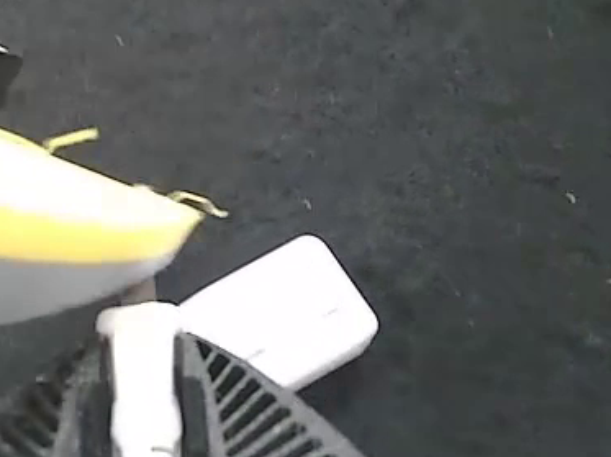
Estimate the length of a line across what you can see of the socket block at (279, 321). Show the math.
Physical size ≈ 3.3 cm
Edge pixels: (246, 265), (313, 380)
Apparent size = √((313 − 246)² + (380 − 265)²) = 133 px
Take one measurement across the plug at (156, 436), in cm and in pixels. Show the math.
Physical size ≈ 1.1 cm
Edge pixels: (111, 442), (181, 434)
Apparent size = √((181 − 111)² + (442 − 434)²) = 70 px
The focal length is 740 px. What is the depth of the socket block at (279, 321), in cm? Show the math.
Distance from the camera = focal length × physical size / apparent size = 740 × 3.3 / 133 = 18.4 cm
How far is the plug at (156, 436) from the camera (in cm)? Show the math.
Distance from the camera = focal length × physical size / apparent size = 740 × 1.1 / 70 = 11.6 cm
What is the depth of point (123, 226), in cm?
11.2
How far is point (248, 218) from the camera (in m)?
0.213
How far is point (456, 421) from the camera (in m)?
0.191
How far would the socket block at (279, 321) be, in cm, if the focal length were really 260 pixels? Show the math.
Distance from the camera = focal length × physical size / apparent size = 260 × 3.3 / 133 = 6.5 cm
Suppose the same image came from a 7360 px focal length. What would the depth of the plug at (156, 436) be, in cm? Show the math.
Distance from the camera = focal length × physical size / apparent size = 7360 × 1.1 / 70 = 115.7 cm
